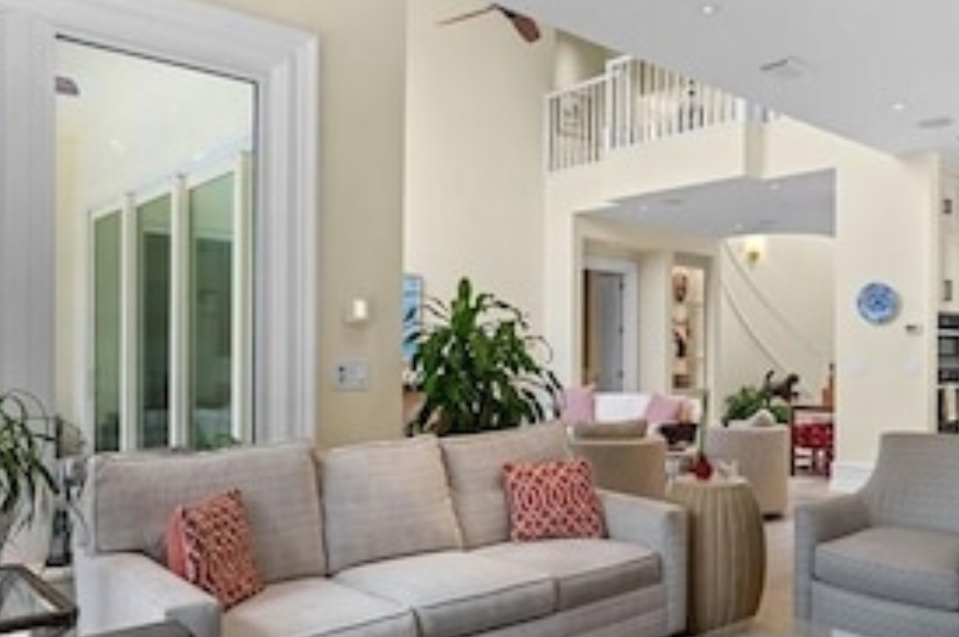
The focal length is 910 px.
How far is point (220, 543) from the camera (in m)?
2.70
